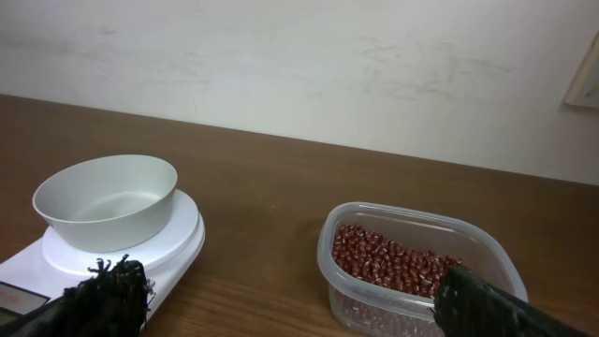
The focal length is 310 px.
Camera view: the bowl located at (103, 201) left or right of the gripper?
left
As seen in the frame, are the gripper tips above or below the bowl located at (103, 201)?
below
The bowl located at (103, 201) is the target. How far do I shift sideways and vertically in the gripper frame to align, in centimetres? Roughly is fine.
left by 22cm and down by 10cm
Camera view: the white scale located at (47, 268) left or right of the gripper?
left
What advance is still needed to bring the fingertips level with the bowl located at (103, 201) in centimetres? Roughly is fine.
21cm
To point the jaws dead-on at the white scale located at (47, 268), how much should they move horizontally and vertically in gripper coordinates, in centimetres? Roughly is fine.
left by 23cm and down by 13cm
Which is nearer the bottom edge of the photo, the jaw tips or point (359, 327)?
point (359, 327)
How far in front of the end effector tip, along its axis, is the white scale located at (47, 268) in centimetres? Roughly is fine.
14cm
